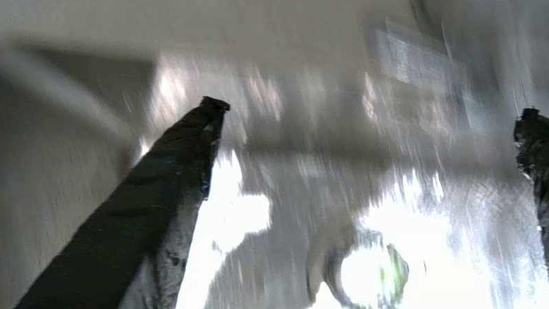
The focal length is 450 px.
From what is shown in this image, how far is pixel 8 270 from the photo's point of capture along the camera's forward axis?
0.998ft

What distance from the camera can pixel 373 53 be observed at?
243 millimetres

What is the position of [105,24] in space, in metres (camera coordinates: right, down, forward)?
(-0.090, -0.070, 0.253)

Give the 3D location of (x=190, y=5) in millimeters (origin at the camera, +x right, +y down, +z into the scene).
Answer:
(-45, -81, 252)

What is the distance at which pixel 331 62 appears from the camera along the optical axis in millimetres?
244

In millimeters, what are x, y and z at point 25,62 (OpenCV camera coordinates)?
(-138, -51, 267)

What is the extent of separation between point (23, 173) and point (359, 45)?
8.81 inches

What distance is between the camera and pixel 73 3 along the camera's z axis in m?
0.255

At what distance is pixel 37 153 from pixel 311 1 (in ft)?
0.669

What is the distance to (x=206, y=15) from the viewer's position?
251 mm

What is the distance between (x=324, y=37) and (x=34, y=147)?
0.659 feet

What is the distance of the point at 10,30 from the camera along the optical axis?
254 millimetres

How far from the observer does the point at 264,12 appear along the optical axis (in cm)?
24.9

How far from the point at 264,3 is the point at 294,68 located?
0.133 ft

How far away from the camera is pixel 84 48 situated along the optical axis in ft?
0.829

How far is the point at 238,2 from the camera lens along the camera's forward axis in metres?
0.250
